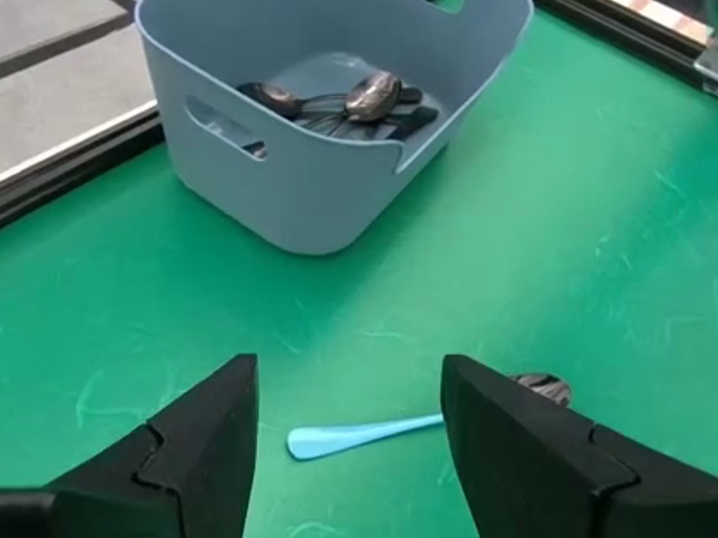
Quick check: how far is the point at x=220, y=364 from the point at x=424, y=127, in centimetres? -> Approximately 28.2 centimetres
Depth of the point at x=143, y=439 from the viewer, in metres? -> Approximately 0.067 metres
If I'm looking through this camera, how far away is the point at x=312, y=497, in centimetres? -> Approximately 28.0 centimetres
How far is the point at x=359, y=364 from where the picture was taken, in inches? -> Approximately 13.3 inches
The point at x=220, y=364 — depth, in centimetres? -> Approximately 31.4 centimetres
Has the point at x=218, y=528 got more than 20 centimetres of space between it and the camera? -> No
